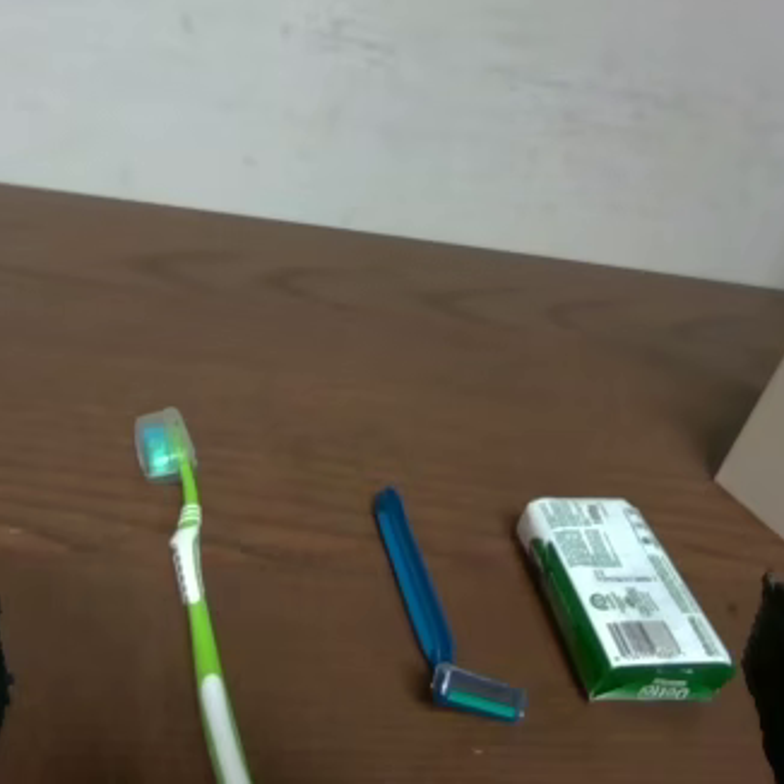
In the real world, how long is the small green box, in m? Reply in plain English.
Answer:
Roughly 0.089 m.
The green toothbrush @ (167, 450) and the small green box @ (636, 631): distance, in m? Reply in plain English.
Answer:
About 0.206 m.
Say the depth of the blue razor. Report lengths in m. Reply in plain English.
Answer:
The blue razor sits about 0.274 m away.
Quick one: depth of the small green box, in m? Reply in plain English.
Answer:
About 0.292 m.
